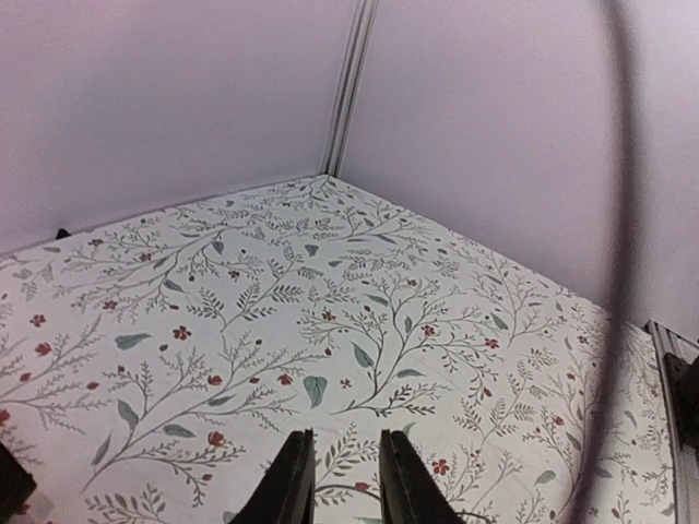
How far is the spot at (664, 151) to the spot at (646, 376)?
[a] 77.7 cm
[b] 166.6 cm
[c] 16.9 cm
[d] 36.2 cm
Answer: d
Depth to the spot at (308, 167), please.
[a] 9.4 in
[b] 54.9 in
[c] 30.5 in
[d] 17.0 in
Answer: c
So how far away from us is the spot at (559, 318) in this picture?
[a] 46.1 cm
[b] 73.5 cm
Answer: a
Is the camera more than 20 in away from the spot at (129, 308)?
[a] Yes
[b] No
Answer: b
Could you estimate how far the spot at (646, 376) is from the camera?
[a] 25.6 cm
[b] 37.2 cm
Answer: b
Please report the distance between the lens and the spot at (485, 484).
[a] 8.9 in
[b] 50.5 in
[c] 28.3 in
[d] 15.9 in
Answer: a
